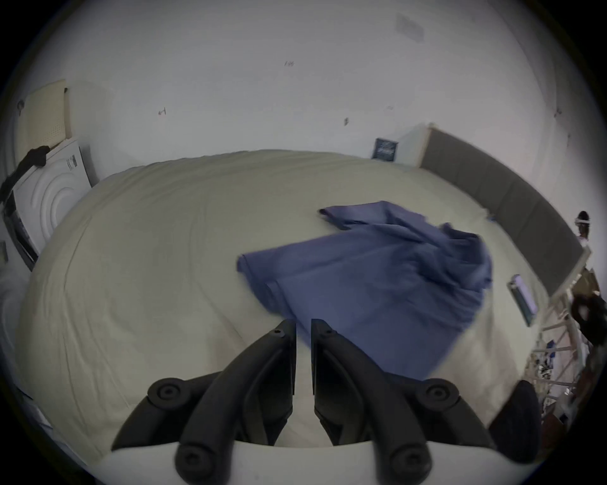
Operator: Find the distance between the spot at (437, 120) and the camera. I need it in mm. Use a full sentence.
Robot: Looking through the camera, the spot at (437, 120) is about 838 mm away.
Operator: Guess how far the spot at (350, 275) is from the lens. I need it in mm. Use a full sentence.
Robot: The spot at (350, 275) sits 272 mm from the camera.
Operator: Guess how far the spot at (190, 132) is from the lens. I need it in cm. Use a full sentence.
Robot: The camera is separated from the spot at (190, 132) by 67.6 cm.
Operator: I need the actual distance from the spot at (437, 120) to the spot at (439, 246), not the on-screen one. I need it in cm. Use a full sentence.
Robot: A straight line from the spot at (437, 120) to the spot at (439, 246) would be 122.3 cm long.
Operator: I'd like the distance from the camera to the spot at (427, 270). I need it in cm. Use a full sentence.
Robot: The z-distance from the camera to the spot at (427, 270) is 28.4 cm.
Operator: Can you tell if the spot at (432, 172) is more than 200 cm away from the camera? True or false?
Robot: false
